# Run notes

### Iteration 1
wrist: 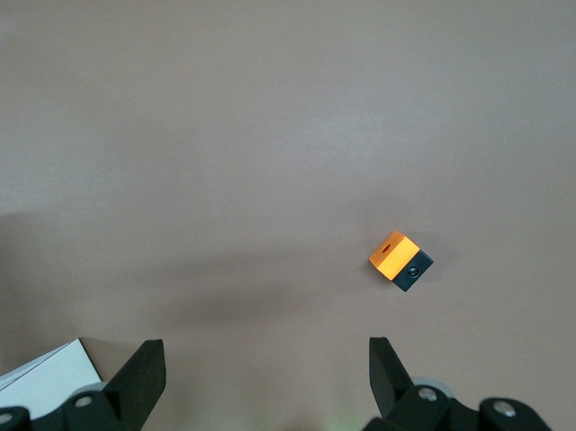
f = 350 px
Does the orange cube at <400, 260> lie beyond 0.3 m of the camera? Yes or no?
yes

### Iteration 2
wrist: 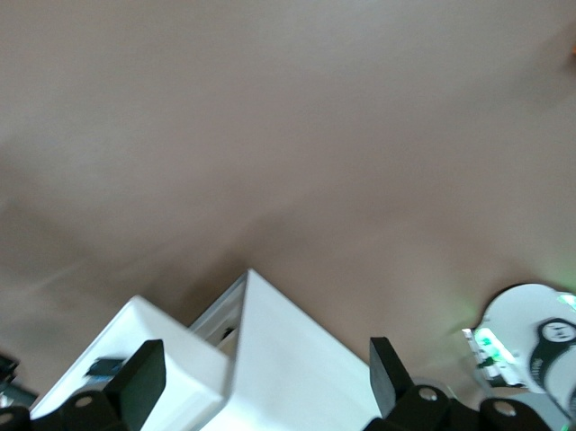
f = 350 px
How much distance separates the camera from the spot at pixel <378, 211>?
0.570 m
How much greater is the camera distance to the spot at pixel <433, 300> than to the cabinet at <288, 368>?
0.193 m
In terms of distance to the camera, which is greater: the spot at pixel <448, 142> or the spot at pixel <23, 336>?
the spot at pixel <23, 336>

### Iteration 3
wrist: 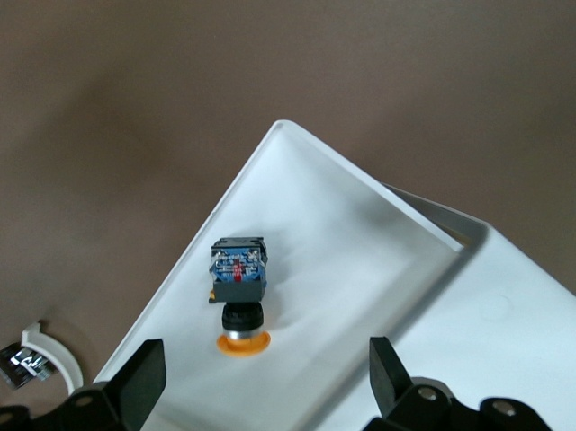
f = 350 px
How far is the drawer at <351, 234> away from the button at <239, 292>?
0.097 m
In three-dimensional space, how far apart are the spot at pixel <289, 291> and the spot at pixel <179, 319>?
0.100 m
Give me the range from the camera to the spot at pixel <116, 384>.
0.114 m
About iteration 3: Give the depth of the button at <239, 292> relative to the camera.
0.258 m
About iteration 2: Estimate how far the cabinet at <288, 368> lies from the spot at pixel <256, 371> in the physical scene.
0.064 m
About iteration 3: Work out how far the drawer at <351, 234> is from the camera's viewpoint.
0.274 m
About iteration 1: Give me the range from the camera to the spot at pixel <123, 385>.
0.116 m
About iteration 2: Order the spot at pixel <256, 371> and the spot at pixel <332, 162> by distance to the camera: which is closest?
the spot at pixel <256, 371>
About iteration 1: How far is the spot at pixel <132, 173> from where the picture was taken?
0.647 m
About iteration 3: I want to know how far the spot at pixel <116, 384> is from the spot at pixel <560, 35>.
0.552 m
